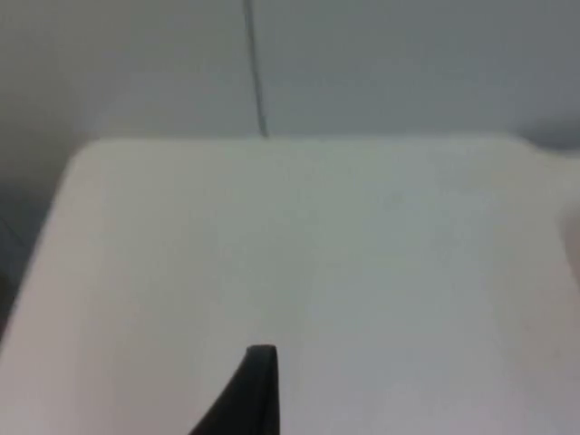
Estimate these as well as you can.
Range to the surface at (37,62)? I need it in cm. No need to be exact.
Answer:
~55 cm.
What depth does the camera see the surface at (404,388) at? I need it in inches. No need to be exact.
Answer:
~18 in.
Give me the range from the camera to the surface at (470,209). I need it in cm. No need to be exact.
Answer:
~56 cm.
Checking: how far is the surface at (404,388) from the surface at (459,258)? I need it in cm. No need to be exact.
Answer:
~14 cm.
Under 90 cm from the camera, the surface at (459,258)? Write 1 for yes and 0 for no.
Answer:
1
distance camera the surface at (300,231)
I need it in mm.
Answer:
~556 mm.
